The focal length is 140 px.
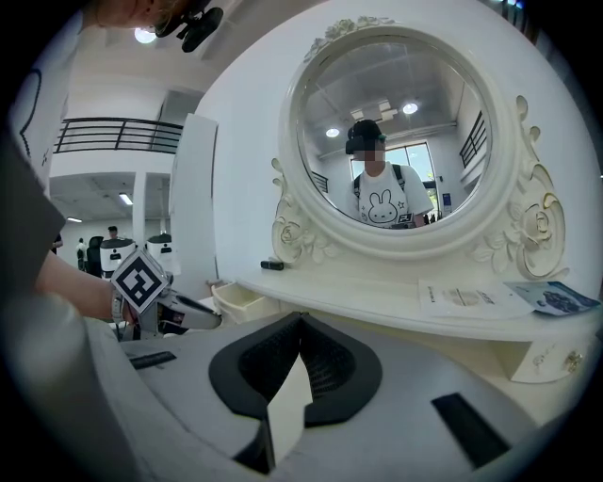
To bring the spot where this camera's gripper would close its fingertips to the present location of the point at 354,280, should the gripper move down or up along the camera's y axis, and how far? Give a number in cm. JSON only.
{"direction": "down", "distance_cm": 2.8}

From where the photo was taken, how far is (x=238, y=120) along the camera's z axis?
600mm

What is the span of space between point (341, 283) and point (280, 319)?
194mm

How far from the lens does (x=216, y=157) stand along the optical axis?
0.83m

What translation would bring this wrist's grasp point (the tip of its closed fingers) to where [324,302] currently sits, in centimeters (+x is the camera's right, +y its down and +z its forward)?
(3.8, 3.6, 8.3)

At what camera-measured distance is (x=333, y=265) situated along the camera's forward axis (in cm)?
30.1

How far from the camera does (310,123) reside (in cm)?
33.3

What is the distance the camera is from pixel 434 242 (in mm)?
166

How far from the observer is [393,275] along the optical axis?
22.3 centimetres

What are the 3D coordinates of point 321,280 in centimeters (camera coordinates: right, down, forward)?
(4.2, 8.7, 29.9)

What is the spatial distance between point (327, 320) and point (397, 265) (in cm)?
19.0

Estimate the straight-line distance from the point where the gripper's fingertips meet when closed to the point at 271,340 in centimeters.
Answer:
3.7

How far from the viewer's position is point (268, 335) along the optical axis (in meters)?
0.07

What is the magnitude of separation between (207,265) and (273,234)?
29.40 inches

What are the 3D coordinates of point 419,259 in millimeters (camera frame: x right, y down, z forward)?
(190, 32, 191)

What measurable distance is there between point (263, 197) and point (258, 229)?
4.55 inches

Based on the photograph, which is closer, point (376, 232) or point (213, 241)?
point (376, 232)

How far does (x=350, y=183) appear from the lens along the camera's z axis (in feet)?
0.95

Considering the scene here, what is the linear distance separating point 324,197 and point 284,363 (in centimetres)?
29.5

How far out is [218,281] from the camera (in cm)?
83.0

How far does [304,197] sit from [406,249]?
0.747ft

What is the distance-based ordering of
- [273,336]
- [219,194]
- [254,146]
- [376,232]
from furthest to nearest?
[219,194] > [254,146] > [376,232] > [273,336]

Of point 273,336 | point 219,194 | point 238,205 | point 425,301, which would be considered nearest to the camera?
point 273,336

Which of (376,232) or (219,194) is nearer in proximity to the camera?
(376,232)

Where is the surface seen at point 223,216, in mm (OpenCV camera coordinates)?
(-447, -135, 745)

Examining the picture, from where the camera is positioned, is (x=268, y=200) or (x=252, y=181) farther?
(x=252, y=181)

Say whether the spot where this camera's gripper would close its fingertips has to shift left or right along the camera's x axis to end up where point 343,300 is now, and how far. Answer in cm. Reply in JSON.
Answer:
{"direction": "right", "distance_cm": 6.6}
